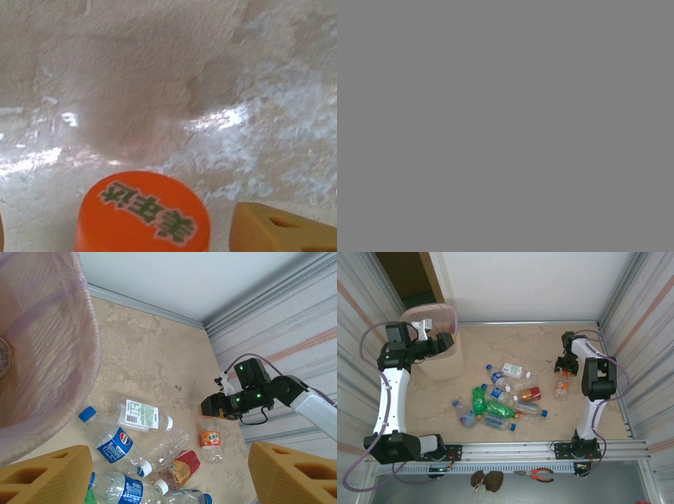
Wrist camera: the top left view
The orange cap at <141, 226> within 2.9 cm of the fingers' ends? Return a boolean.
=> True
